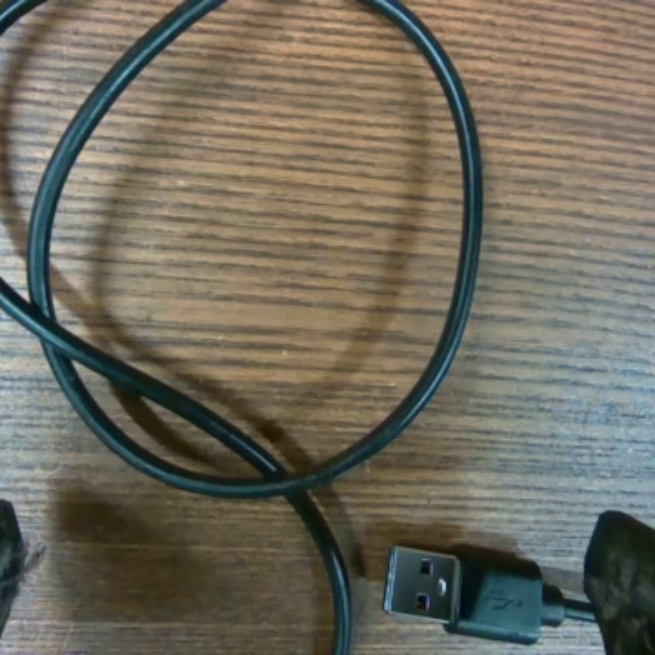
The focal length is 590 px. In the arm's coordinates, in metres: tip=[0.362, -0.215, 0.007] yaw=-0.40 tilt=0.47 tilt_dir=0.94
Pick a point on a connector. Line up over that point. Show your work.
Connector: pixel (479, 592)
Spot straight below the gripper: (297, 509)
Error right in the picture ≈ 0.035 m
Error up in the picture ≈ -0.016 m
Picture right, in the arm's axes = (cos(yaw), sin(yaw)) = (cos(-0.40), sin(-0.40)) = (0.921, -0.389)
Picture up, in the arm's axes = (-sin(yaw), cos(yaw)) = (0.389, 0.921)
Move = error right × picture right + error up × picture up = 0.035 × (0.921, -0.389) + (-0.016) × (0.389, 0.921) = (0.026, -0.028) m
New position = tip + move = (0.362, -0.215) + (0.026, -0.028) = (0.388, -0.243) m
Length of the move = √(0.026² + (-0.028)²) = 0.038 m
Lined up to begin with (within 0.02 m)? 0.038 ≥ 0.02, so no
